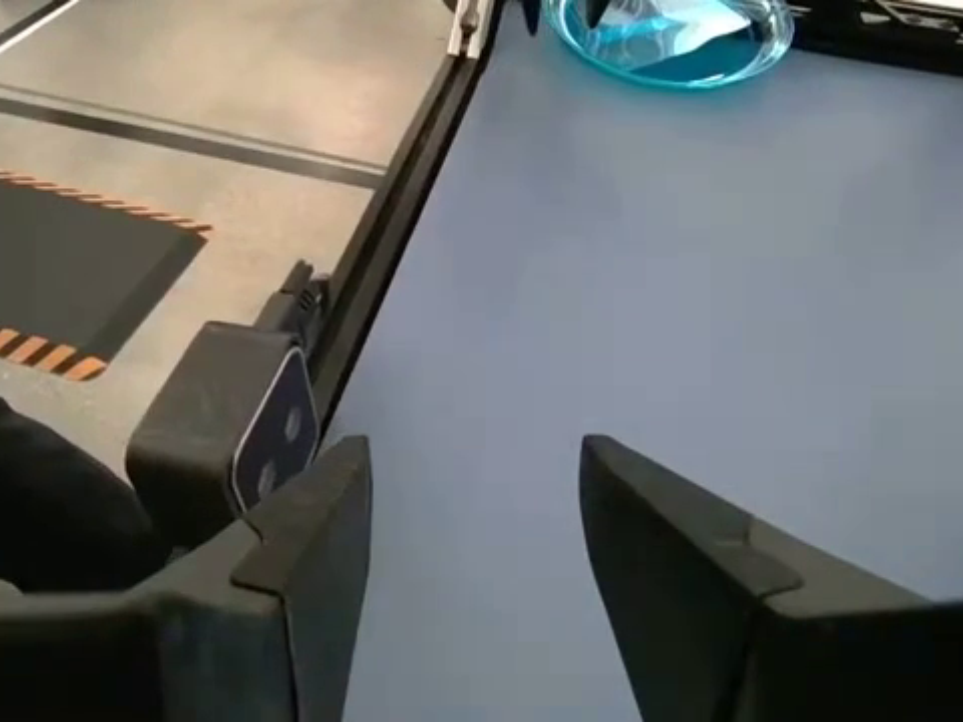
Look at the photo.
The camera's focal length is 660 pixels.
**Question:** How far is the blue plate located at 673,37 in front of your fingers, counting only the gripper's forward direction?
**Answer:** 34.6 centimeters

**Question:** Tell me how to nudge the arm so it's aiming right at the blue plate located at 673,37.
**Answer:** right 14.1 centimeters and up 10.3 centimeters

